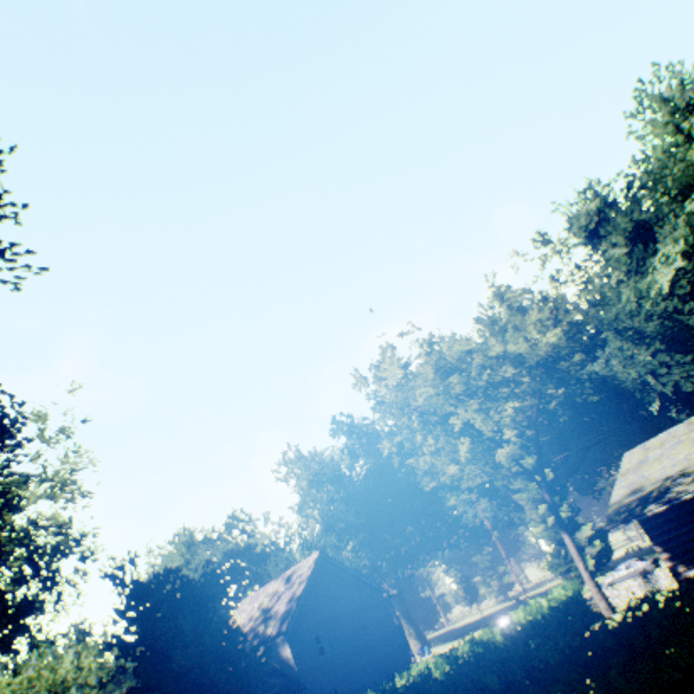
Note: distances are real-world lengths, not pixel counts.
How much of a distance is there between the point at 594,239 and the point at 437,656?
5183 centimetres

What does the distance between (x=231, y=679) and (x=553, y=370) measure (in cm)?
2836

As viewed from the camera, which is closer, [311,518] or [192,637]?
[192,637]

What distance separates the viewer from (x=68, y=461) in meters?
31.8

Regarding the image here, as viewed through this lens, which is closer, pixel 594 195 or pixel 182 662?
pixel 182 662

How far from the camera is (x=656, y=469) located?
17094 mm

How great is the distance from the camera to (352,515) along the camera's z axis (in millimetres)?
72458

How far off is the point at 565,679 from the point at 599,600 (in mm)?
28244

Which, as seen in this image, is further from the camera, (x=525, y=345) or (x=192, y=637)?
(x=525, y=345)

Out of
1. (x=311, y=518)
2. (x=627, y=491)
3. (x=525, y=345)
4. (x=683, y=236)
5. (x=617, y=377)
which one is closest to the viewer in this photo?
(x=627, y=491)

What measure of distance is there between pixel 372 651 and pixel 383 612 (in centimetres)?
345

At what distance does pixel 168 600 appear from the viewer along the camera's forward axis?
13204 mm

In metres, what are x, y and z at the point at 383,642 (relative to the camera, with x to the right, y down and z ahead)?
(2.71, 21.68, 36.75)

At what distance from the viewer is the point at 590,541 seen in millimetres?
54343

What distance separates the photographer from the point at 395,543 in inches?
2810

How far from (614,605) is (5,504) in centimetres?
3544

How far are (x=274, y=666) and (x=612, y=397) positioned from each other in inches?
1754

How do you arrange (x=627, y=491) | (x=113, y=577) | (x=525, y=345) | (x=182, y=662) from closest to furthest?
(x=182, y=662)
(x=113, y=577)
(x=627, y=491)
(x=525, y=345)

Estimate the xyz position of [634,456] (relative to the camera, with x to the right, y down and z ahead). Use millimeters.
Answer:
(10683, 4157, 19887)

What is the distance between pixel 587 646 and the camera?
7.76 metres

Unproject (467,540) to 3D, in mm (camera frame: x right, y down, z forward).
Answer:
(16827, 27091, 72162)

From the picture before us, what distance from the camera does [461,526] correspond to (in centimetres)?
7283

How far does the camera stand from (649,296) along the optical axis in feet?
168
